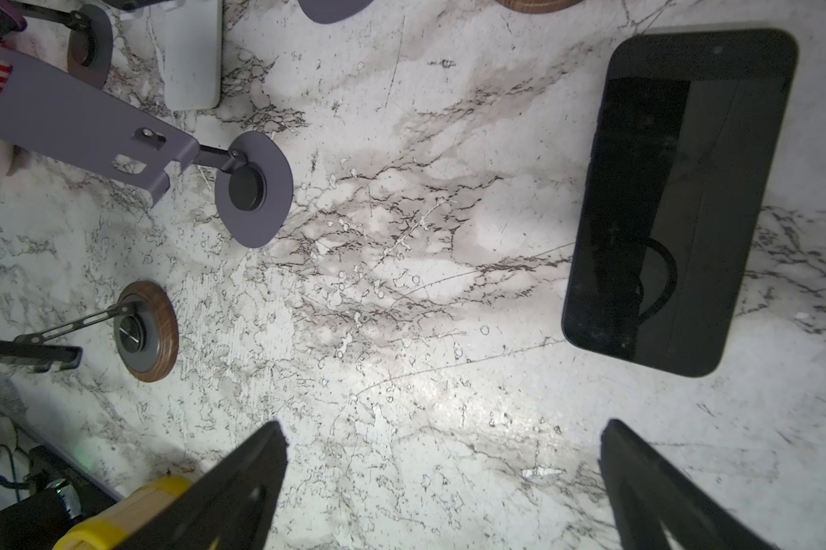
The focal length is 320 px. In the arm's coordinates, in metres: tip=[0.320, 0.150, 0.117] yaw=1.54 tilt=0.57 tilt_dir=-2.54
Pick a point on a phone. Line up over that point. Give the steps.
Phone: at (694, 100)
Going straight down, the gripper lands at: (499, 345)
Gap right in the image: about 0.091 m
Gap up in the image: about 0.117 m
Image right, in the arm's axes = (cos(yaw), sin(yaw)) = (cos(1.54), sin(1.54)) = (0.031, 1.000)
Image up, in the arm's axes = (-sin(yaw), cos(yaw)) = (-1.000, 0.031)
Move = gap right * image right + gap up * image up = 0.091 * (0.031, 1.000) + 0.117 * (-1.000, 0.031) = (-0.114, 0.095) m
Goal = tip + move = (0.320, 0.150) + (-0.114, 0.095) = (0.206, 0.245) m
Distance to move = sqrt((-0.114)^2 + 0.095^2) = 0.148 m
Already lined up (within 0.02 m)? 0.148 >= 0.02, so no
